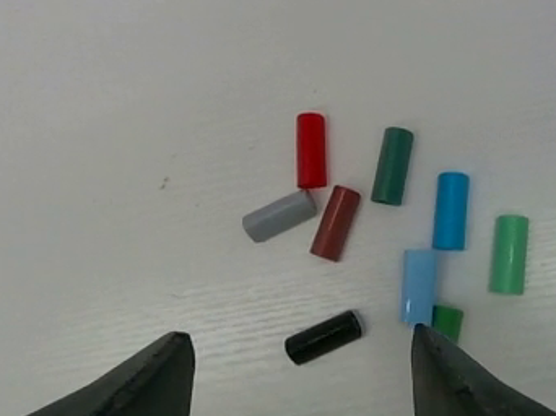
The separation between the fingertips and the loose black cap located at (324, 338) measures 113 mm.
